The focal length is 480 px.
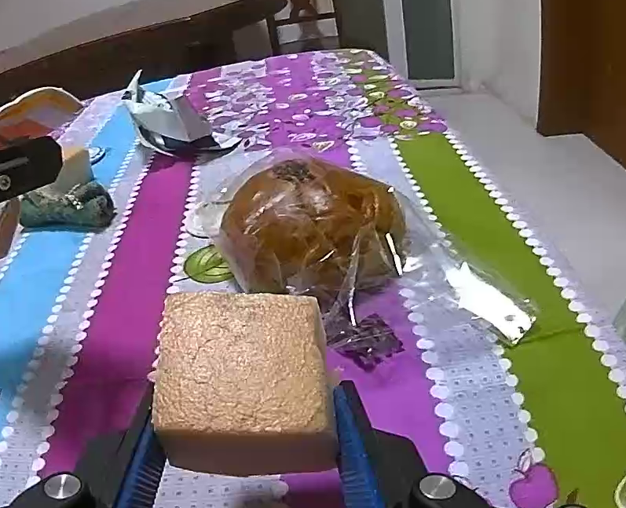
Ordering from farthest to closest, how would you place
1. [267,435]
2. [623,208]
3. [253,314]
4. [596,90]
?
1. [596,90]
2. [623,208]
3. [253,314]
4. [267,435]

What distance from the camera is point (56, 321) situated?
243mm

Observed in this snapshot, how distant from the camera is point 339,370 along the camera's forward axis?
19.7cm

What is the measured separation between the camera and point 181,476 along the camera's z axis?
0.532ft

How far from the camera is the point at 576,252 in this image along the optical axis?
1337mm

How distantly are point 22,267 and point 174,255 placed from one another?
0.119 m

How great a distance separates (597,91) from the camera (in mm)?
1771

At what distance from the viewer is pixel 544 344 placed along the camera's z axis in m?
0.193

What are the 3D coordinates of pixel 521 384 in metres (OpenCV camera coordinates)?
(0.086, 0.051, 0.179)

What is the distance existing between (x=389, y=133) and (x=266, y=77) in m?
0.250

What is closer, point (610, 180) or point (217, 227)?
point (217, 227)

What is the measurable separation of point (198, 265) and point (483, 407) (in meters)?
0.171

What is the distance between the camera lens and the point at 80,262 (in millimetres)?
288

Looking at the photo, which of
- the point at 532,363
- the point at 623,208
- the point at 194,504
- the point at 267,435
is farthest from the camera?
the point at 623,208

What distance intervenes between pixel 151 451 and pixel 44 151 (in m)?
0.121

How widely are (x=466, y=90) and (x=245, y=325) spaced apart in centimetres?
269.8

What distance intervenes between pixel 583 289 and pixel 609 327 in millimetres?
28

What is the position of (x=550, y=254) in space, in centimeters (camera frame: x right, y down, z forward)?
(12.9, -0.1, 24.0)

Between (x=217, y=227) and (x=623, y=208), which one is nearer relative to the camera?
(x=217, y=227)

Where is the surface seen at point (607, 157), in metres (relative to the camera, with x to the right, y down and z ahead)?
(1.292, -0.422, 1.794)

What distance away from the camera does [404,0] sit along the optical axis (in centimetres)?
222.8

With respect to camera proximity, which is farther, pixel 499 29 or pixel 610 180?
pixel 499 29

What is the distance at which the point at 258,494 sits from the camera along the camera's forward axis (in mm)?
155
